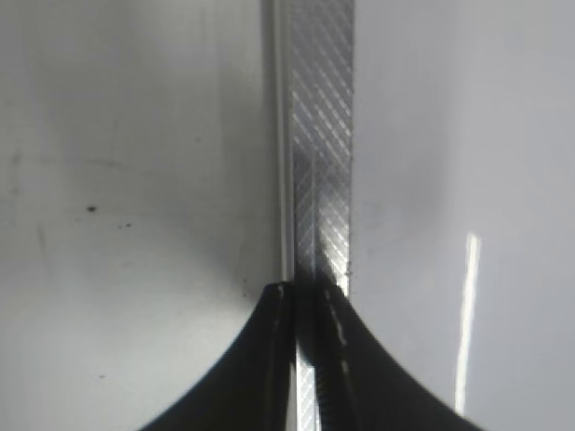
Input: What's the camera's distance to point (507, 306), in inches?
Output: 5.5 inches.
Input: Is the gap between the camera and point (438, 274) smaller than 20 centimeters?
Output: Yes.
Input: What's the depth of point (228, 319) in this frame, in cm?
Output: 12.3 centimeters.
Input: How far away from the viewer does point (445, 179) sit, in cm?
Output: 12.3 centimeters.
